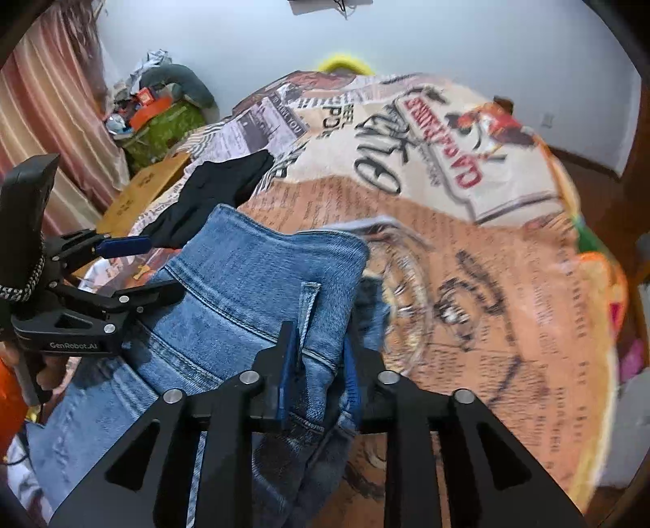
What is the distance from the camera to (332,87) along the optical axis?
51.9 cm

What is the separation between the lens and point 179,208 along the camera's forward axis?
433mm

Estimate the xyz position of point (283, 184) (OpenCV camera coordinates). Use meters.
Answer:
(-0.042, -0.101, 0.290)

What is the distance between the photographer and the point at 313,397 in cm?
10.0

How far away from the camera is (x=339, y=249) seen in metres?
0.134

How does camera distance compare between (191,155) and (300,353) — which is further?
(191,155)

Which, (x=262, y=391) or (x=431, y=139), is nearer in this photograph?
(x=262, y=391)

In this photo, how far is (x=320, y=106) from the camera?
0.477 m

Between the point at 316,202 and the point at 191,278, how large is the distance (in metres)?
0.160

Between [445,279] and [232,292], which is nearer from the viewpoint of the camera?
[232,292]

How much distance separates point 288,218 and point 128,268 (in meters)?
0.366

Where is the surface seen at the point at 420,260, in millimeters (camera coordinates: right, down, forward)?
(92, -7, 212)

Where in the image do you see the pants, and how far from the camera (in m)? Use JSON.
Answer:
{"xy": [260, 284], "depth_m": 0.149}

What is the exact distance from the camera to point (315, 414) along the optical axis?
0.313 ft

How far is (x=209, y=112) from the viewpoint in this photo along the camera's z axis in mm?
1415

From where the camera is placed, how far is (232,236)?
0.174m

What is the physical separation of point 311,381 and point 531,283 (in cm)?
24.2

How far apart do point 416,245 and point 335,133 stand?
0.789ft
